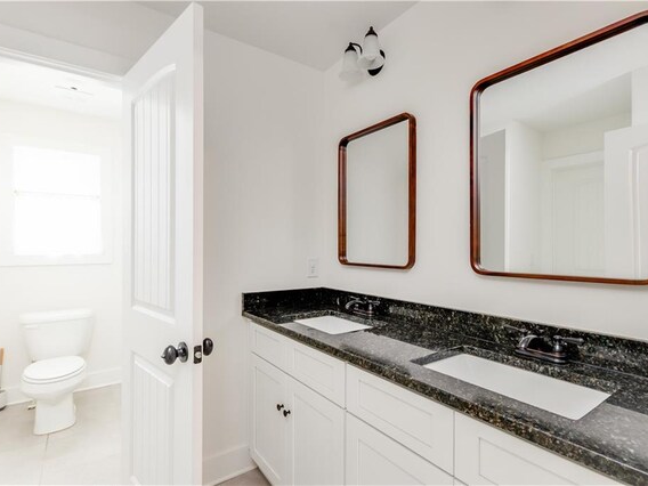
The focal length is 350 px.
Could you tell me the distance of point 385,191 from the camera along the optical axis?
73.7 inches

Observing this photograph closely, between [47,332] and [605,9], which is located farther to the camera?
[47,332]

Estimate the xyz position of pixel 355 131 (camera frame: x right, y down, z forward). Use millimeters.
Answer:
(181, -637, 2026)

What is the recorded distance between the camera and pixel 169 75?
1322mm

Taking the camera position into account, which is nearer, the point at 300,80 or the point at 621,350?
the point at 621,350

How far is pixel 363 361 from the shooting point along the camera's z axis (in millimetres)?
1131

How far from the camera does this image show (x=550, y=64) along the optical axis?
1194mm

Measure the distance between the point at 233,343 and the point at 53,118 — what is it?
2.44 metres

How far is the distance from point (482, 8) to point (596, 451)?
4.97 feet

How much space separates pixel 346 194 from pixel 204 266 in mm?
884

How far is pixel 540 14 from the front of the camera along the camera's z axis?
1.22 meters

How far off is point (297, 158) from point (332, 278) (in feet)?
2.56

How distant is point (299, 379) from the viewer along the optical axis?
1.49 meters

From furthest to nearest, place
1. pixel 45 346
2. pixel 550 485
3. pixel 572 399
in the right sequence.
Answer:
pixel 45 346 > pixel 572 399 > pixel 550 485

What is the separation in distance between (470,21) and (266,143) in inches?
46.1

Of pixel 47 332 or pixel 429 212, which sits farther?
pixel 47 332

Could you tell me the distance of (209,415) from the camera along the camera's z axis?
6.12 ft

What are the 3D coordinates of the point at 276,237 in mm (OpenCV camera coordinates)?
(-278, -30, 2097)

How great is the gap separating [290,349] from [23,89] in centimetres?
263

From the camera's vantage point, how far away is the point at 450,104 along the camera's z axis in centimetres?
152

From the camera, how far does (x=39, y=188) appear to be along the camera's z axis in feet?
9.28

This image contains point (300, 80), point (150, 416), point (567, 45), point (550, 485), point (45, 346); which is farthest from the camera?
point (45, 346)

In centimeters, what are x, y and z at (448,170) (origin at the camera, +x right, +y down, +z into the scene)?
(54, -31, 152)
